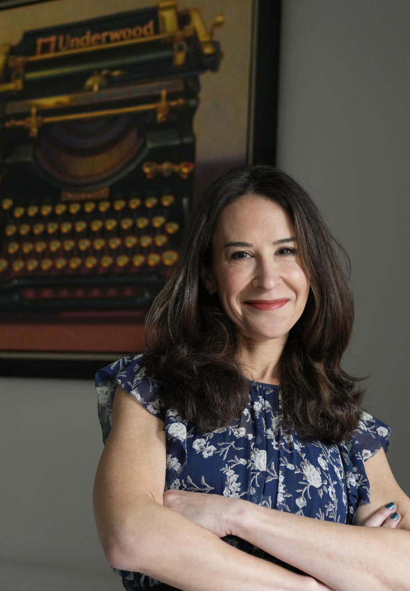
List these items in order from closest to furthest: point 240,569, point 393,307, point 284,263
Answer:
point 240,569, point 284,263, point 393,307

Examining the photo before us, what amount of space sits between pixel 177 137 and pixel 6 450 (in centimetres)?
121

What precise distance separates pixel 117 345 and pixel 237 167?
1173mm

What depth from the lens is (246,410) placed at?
1.41m

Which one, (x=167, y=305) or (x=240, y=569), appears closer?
(x=240, y=569)

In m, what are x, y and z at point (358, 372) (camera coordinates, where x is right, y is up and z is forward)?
(0.42, -0.21, 2.24)

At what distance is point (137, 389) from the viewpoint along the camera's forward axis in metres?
1.38

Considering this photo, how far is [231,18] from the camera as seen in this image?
2.56 m

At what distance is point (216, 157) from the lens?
2519mm

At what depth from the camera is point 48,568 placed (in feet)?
8.20

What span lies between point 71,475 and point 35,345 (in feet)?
1.48

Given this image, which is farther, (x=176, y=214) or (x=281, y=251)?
(x=176, y=214)

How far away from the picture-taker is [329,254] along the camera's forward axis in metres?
1.50

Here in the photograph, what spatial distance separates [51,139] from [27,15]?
0.49m

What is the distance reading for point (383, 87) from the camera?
2320 millimetres

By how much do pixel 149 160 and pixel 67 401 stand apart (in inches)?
33.2

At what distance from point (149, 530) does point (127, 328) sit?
141cm

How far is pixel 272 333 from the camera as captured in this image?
144 centimetres

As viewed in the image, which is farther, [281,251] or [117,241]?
[117,241]

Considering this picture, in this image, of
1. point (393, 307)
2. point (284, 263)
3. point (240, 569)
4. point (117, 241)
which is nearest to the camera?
point (240, 569)

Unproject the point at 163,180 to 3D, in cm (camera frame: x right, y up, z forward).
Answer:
(-14, 37, 259)

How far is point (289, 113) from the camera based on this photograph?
2.44 m

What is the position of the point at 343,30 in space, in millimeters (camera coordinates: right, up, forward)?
(413, 792, 2391)
